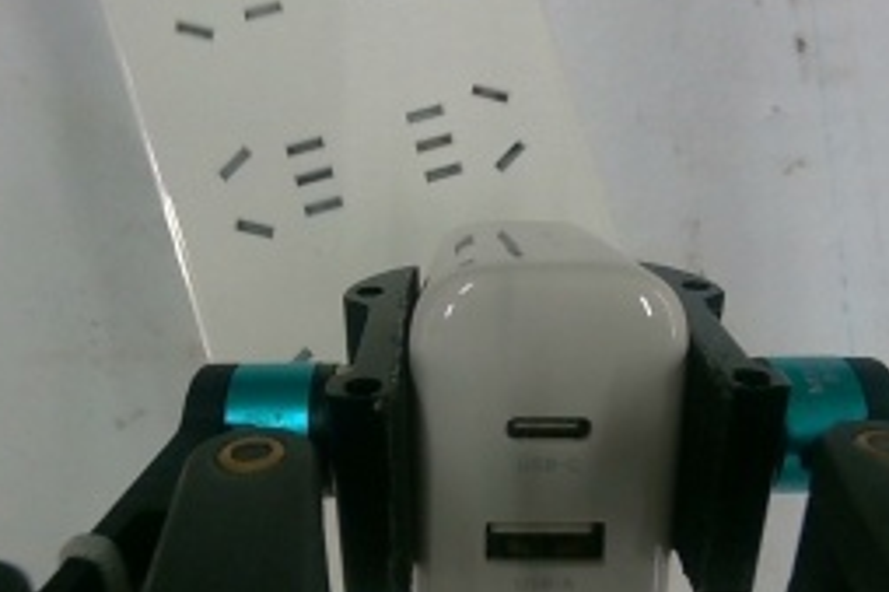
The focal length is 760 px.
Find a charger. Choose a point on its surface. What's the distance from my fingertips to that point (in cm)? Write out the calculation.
Where the fingertips would meet: at (524, 418), depth ≈ 11.2 cm
Charger: at (551, 327), depth ≈ 8.7 cm
Ahead = object depth - fingertip depth = 8.7 - 11.2 = -2.5 cm
Right of the fingertips ≈ 0.1 cm
Down from the fingertips ≈ -1.2 cm
Straight-line distance = sqrt(ahead^2 + right^2 + down^2) = sqrt((-2.5)^2 + 0.1^2 + (-1.2)^2) = 2.8 cm
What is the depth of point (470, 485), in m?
0.092
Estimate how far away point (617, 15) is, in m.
0.192
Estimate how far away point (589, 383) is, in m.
0.089
